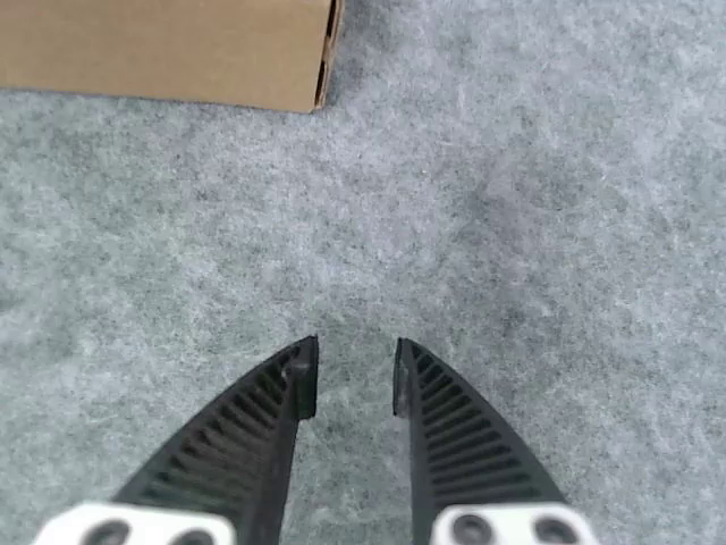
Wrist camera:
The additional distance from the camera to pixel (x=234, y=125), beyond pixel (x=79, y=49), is 0.025 meters.
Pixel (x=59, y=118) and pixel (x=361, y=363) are 0.115 meters apart.
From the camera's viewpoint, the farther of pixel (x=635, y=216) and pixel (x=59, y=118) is pixel (x=635, y=216).
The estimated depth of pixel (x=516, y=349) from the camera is 0.158 meters.
